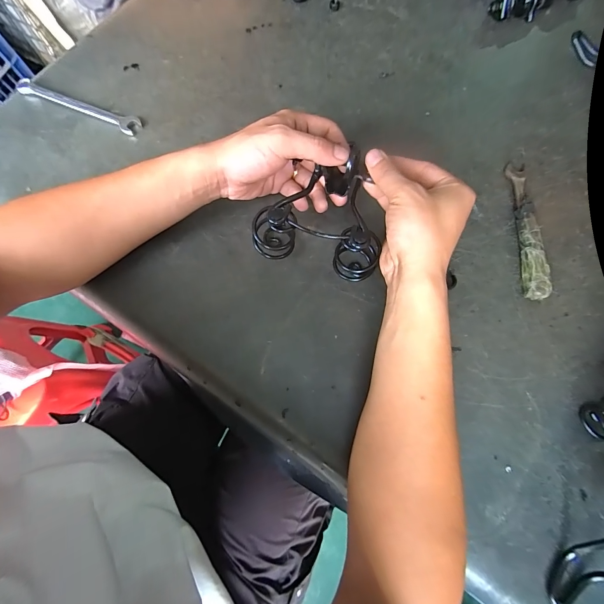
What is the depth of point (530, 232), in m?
0.34
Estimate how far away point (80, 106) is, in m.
0.38
